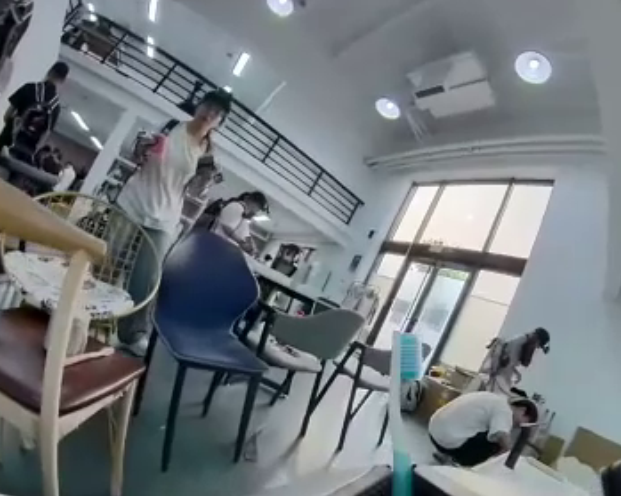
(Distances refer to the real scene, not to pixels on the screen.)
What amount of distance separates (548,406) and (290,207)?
609.3 centimetres

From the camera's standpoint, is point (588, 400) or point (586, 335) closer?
point (588, 400)

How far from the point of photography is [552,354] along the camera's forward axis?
2.17 metres

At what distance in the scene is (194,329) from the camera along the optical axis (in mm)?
1089

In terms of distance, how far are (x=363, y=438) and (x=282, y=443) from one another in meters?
0.71

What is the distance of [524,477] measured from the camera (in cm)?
48.2

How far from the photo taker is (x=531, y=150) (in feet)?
12.34

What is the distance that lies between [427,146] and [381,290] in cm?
342.1

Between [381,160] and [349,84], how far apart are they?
2010mm

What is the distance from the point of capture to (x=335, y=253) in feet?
23.35

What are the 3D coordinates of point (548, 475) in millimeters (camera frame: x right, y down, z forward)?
(889, 849, 507)

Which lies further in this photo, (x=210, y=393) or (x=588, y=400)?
(x=588, y=400)

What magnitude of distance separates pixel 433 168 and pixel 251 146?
3.94 meters

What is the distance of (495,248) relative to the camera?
3938 mm

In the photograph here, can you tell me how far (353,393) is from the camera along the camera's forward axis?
1.40 meters

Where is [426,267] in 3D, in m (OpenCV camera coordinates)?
(2.230, 0.308, 4.986)

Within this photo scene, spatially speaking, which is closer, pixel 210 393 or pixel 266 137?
pixel 210 393

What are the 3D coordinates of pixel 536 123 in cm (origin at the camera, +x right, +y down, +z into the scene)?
(377.4, -261.5, 385.1)

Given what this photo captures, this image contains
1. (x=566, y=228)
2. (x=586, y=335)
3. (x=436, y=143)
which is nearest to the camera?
(x=586, y=335)

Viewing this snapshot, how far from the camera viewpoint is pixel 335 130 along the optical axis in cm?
673.2

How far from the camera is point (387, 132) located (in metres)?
7.03

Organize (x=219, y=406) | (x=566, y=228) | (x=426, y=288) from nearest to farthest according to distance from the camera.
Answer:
(x=219, y=406) → (x=566, y=228) → (x=426, y=288)

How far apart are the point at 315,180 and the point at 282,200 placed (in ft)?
3.18
